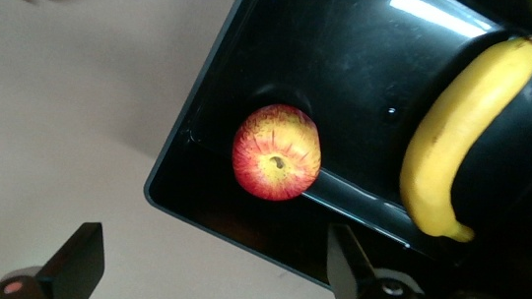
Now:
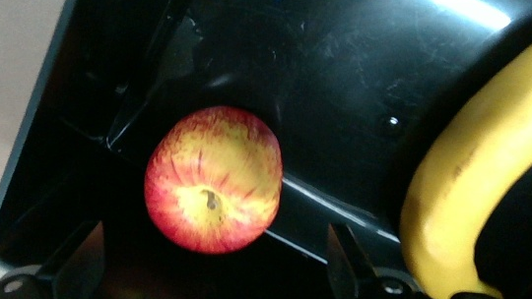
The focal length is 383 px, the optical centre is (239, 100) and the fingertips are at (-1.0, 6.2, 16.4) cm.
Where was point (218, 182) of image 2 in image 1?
[285, 150]
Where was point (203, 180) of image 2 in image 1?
[275, 149]
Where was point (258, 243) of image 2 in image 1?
[300, 201]
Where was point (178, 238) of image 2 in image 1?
[257, 190]
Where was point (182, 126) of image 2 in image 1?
[256, 117]
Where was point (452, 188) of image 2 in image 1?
[432, 151]
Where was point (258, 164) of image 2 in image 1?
[309, 138]
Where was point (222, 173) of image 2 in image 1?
[287, 144]
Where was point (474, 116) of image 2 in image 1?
[444, 104]
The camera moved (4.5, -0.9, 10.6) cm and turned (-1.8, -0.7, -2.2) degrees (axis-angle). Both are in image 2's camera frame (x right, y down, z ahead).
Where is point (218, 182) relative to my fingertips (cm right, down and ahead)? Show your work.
In image 1: (285, 150)
Lens distortion: small
Corrected for the turn = (285, 150) rotated by (1.8, 0.7, 2.2) degrees = (288, 140)
Parallax in x = 288 − 218 = 70 px
Pixels from centre = 288 − 239 = 49 px
Depth = (focal length × move right − pixels from centre × move ahead) / parallax = (383 × 4.5 − 49 × 10.6) / 70 = (1723.5 − 519.4) / 70 = 1204.1 / 70 = 17.2 cm
Right of the camera = (x − centre x) × depth / focal length = (218 − 239) × 17.2 / 383 = -0.9 cm
Down from the camera = (y − centre y) × depth / focal length = (182 − 100) × 17.2 / 383 = 3.7 cm
From the fingertips = (right, down, depth) − fingertips = (-0.9, 3.7, 17.2) − (-1.0, 6.2, 16.4) = (0.1, -2.5, 0.8) cm
Is that point where the fingertips would close? no
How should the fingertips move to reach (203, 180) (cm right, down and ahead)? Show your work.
In image 1: (275, 149)
Lens distortion: small
Corrected for the turn = (275, 149) rotated by (1.8, 0.7, 2.2) degrees = (278, 138)
Parallax in x = 278 − 203 = 75 px
Pixels from centre = 278 − 239 = 39 px
Depth = (focal length × move right − pixels from centre × move ahead) / parallax = (383 × 4.5 − 39 × 10.6) / 75 = (1723.5 − 413.4) / 75 = 1310.1 / 75 = 17.5 cm
Right of the camera = (x − centre x) × depth / focal length = (203 − 239) × 17.5 / 383 = -1.6 cm
Down from the camera = (y − centre y) × depth / focal length = (180 − 100) × 17.5 / 383 = 3.7 cm
From the fingertips = (right, down, depth) − fingertips = (-1.6, 3.7, 17.5) − (-1.0, 6.2, 16.4) = (-0.6, -2.5, 1.1) cm
Is that point where the fingertips would close? no
